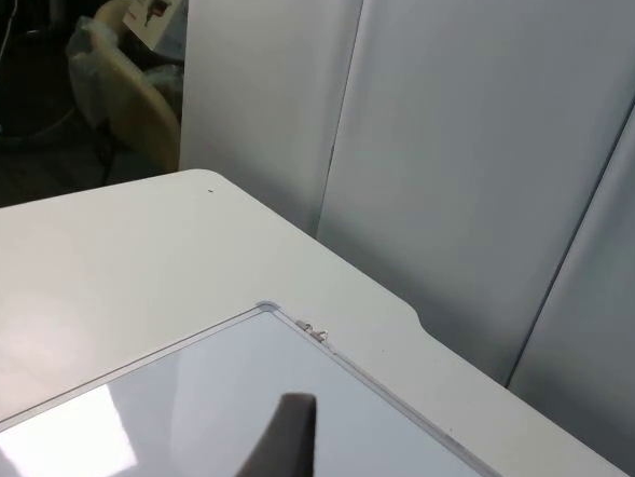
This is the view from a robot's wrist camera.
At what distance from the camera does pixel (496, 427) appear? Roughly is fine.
74 cm
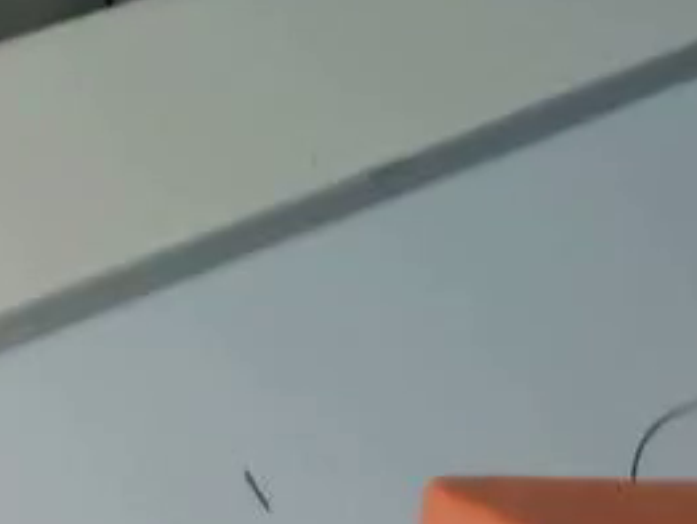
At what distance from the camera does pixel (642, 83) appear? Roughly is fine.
70 cm
